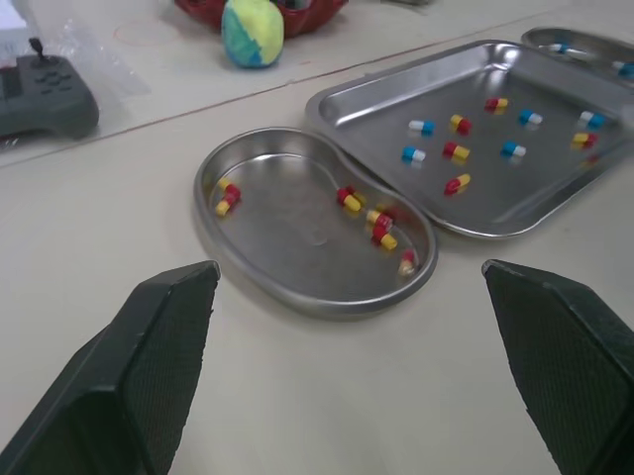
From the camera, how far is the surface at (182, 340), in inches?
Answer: 3 in, roughly.
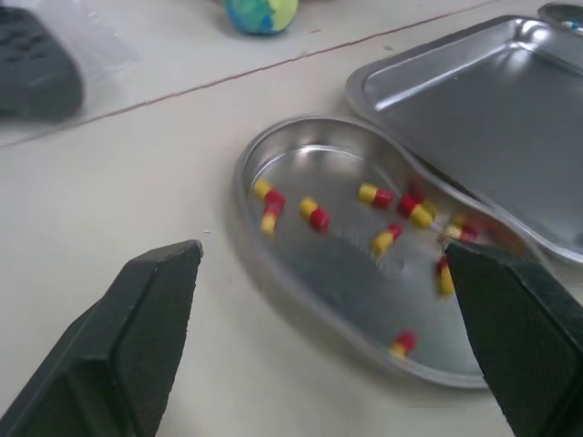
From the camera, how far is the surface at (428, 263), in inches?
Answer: 7 in, roughly.
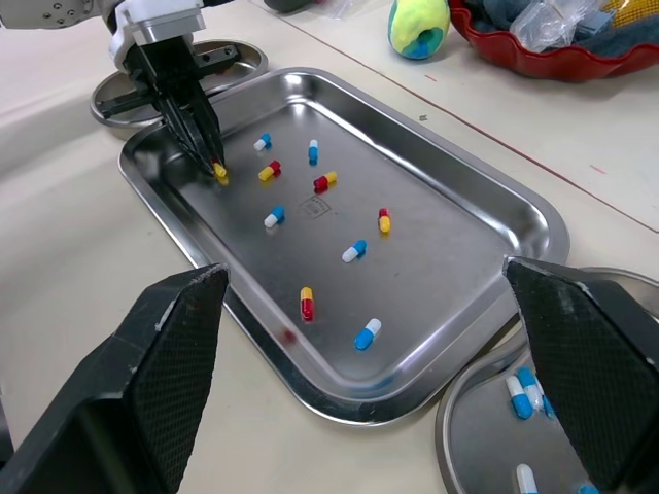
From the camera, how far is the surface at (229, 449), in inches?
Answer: 8 in, roughly.
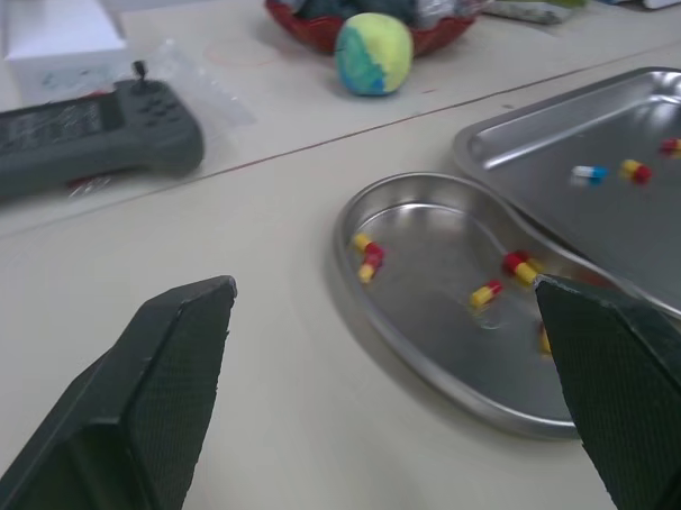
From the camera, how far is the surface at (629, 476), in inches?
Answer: 3 in, roughly.
